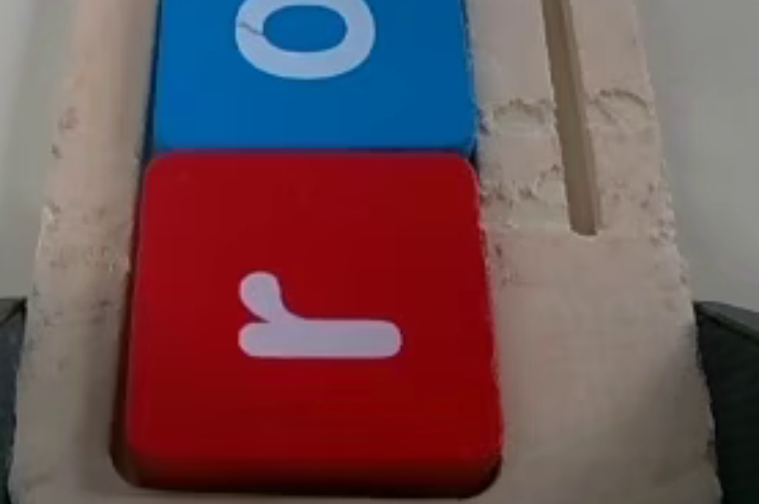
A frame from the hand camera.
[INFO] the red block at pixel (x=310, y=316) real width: 3 cm
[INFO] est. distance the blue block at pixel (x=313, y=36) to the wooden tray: 4 cm
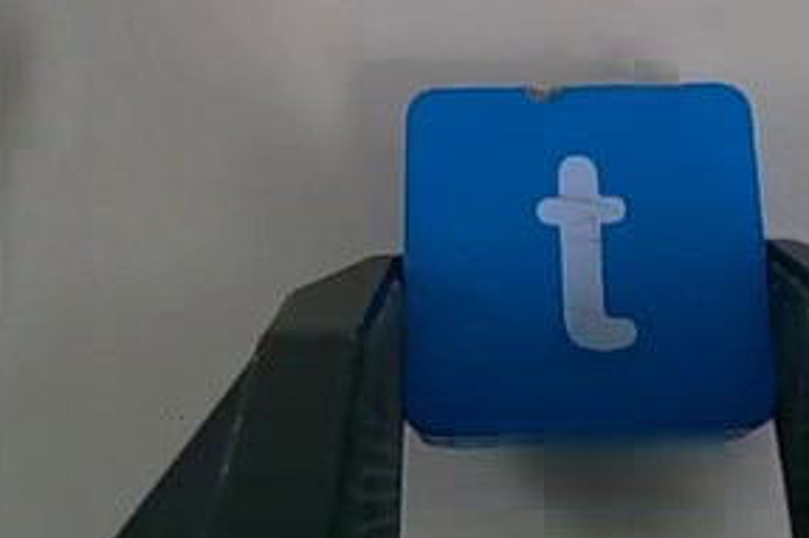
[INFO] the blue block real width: 3 cm
